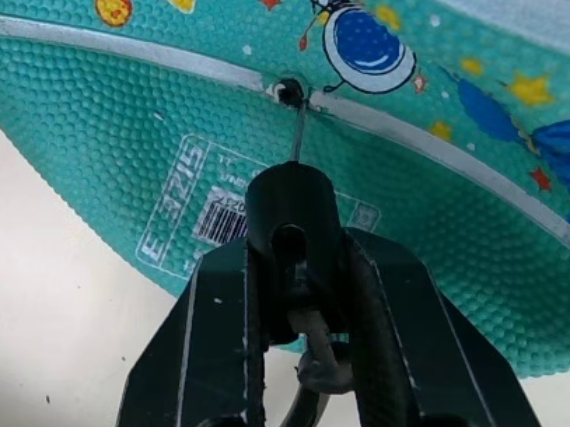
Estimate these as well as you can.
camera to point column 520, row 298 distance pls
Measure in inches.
It's roughly 4.1 in from the lens.
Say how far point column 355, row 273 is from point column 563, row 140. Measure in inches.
It's about 1.4 in.
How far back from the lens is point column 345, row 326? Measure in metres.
Roughly 0.093 m from the viewpoint.
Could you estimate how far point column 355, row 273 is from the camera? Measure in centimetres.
That's 9.1 cm.
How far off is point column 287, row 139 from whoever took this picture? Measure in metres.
0.124 m from the camera.
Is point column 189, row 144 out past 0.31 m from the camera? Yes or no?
no
